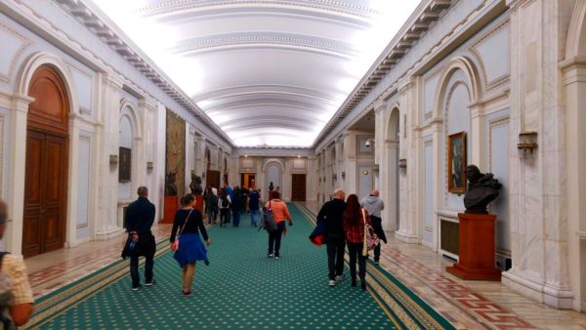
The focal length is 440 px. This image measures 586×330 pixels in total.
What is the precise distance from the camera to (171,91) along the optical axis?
49.6ft

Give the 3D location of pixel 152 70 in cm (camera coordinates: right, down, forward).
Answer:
(-403, -271, 1255)

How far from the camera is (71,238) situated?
9016 mm

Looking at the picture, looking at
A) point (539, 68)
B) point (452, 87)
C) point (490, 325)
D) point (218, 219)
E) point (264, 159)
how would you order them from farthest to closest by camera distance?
point (264, 159)
point (218, 219)
point (452, 87)
point (539, 68)
point (490, 325)

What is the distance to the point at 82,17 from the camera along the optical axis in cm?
876

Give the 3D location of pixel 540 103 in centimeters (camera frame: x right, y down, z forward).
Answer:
(295, -73, 519)

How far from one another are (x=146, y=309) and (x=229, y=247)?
4.94 m

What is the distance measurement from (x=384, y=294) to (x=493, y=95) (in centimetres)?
352

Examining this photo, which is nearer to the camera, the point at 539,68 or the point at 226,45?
the point at 539,68

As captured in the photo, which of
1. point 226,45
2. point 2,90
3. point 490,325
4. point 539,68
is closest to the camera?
point 490,325

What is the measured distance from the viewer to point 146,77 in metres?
13.0

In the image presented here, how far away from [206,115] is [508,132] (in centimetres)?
1683

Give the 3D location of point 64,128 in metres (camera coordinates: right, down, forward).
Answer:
(-4.62, -0.74, 8.83)

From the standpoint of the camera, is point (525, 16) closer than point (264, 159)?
Yes

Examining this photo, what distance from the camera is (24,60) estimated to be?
7.28 m

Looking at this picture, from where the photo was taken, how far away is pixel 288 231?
13070 millimetres

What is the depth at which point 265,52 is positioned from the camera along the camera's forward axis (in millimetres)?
14578

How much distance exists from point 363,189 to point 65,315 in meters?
15.5

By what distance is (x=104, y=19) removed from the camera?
911 centimetres

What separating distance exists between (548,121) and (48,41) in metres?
8.21

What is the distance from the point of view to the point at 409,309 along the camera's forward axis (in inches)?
191

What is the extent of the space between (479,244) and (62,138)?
7910mm

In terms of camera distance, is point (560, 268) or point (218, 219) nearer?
point (560, 268)
